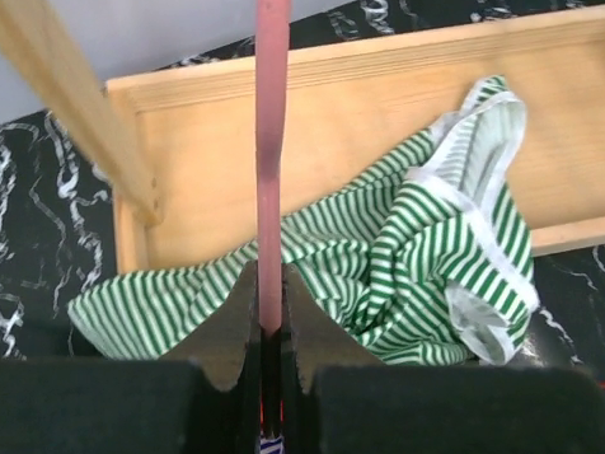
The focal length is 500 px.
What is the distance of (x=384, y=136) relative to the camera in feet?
1.701

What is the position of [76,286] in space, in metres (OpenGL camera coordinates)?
(-0.218, -0.058, -0.471)

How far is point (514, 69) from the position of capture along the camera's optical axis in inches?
21.50

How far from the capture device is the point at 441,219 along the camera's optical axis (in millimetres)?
407

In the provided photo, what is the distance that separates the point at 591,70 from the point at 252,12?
37.9 centimetres

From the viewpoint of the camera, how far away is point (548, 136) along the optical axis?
0.525 metres

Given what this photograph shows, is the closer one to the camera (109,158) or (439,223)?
(109,158)

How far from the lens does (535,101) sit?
536 mm

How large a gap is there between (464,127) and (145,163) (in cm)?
31.2

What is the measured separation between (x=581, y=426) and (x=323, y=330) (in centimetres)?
6.0

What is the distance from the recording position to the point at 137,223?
0.451 metres

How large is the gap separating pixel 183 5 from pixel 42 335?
13.54 inches

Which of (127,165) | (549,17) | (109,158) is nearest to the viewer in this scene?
(109,158)

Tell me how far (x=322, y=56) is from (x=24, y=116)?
0.326 m

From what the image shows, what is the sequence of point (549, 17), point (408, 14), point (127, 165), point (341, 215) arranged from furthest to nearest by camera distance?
point (408, 14) > point (549, 17) > point (341, 215) > point (127, 165)

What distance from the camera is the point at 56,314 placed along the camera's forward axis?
46.3cm

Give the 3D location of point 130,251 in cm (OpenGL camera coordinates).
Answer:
(-15.1, -2.1, -42.9)

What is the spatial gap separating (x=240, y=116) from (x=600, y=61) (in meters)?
0.404

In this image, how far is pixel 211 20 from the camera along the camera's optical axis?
508mm

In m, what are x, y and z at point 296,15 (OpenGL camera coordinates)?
(-0.007, 0.242, -0.557)

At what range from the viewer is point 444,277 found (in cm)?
39.5

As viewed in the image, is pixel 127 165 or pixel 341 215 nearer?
pixel 127 165

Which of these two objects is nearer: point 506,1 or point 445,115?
point 445,115
